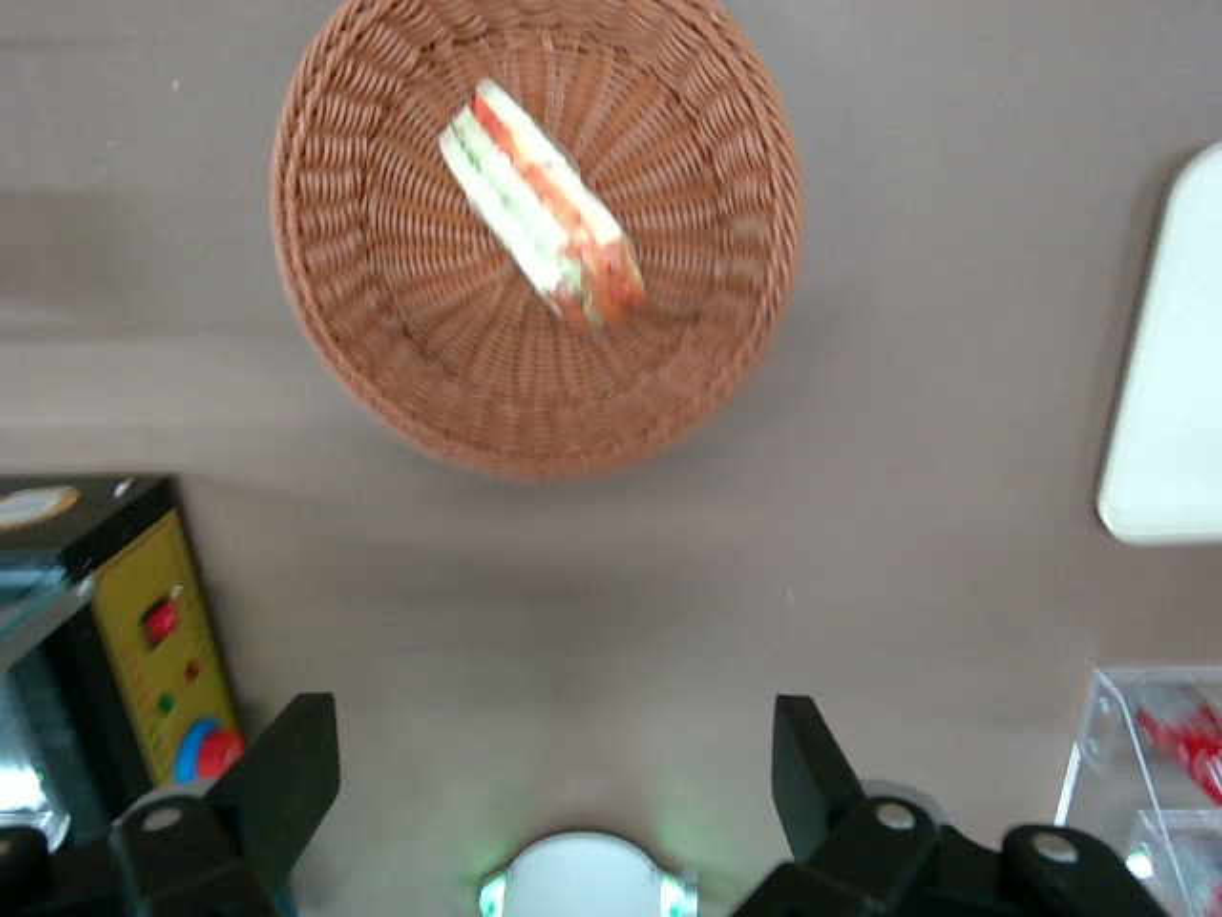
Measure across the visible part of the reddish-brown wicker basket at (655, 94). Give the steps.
True span ≈ 29.0 cm
Opposite edges: (275, 239), (797, 239)
Apparent span = 797 - 275 = 522 px
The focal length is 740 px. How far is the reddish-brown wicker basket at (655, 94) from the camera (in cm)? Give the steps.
Distance from the camera = focal length × true span / apparent span = 740 × 29.0 / 522 = 41.1 cm
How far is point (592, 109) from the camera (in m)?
0.42
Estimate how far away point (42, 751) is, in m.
0.45
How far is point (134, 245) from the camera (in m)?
0.47
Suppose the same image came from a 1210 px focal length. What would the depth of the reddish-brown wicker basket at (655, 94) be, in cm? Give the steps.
Distance from the camera = focal length × true span / apparent span = 1210 × 29.0 / 522 = 67.2 cm
